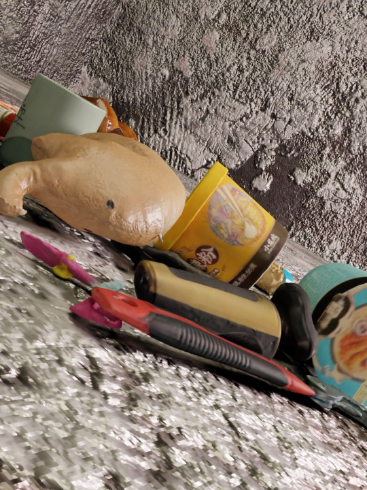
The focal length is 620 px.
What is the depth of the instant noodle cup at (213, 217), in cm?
70.7
